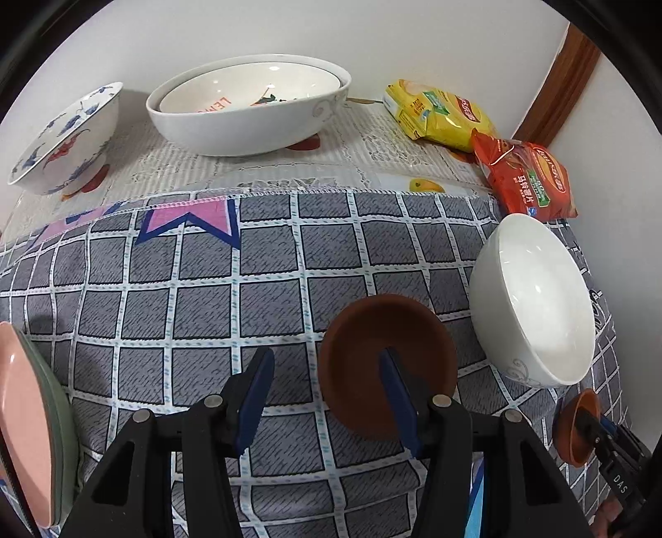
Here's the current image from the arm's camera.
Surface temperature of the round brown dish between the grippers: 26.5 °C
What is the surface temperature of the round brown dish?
26.5 °C
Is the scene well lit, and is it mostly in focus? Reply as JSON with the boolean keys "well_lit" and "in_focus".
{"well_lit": true, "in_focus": true}
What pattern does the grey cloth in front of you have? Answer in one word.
Checked
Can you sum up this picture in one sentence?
Two black grippers reach over a table with a checked cloth, on which there are white bowls, brown dishes, stacked plates, and a yellow and a red snack packet.
Estimate depth: the brown saucer at pixel <364, 331>. Report lengths in cm.
12.8 cm
